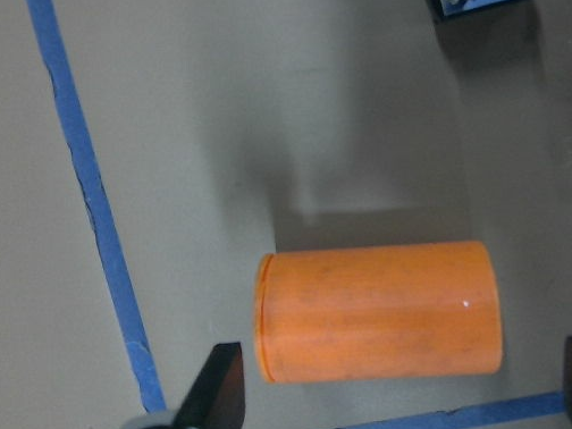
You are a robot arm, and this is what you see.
What is the true length of the plain orange cylinder, not its size in pixels in cm? Digits only.
=> 7.9
Before I do anything, I need to know how wide the plain orange cylinder is. Give it in cm. Digits only.
=> 4.3
From the camera, how far is the plain orange cylinder in cm? Digits only.
=> 16.9
